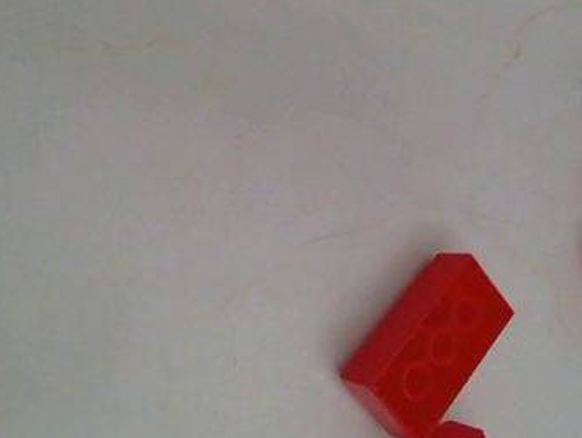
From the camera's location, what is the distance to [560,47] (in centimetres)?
30.9

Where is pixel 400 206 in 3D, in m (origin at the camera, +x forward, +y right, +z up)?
(0.262, 0.043, 0.005)

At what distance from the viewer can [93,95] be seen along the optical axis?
0.208 meters

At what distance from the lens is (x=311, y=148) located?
244mm

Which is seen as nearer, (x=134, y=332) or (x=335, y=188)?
(x=134, y=332)

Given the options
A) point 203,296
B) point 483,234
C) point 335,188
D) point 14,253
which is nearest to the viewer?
point 14,253

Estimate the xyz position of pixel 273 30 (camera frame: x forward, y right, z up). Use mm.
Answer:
(239, -6, 68)

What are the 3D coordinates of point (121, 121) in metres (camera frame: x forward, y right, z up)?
(0.212, -0.053, 0.031)

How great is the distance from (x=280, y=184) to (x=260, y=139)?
1.7 cm

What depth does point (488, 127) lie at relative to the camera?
0.285 meters

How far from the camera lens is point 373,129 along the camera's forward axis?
257 mm

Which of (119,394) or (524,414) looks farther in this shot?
(524,414)

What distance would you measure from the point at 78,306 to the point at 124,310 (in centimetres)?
1.4

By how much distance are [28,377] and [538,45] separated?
0.249 meters

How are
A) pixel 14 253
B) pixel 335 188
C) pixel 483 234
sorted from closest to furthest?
pixel 14 253
pixel 335 188
pixel 483 234

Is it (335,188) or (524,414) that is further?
(524,414)

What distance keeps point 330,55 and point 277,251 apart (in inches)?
2.99

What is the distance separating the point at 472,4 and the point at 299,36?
0.295ft

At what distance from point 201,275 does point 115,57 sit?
0.075 meters

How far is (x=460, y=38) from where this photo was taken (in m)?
0.281

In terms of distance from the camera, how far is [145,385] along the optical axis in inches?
8.38

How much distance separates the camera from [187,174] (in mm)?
222

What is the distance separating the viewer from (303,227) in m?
0.241
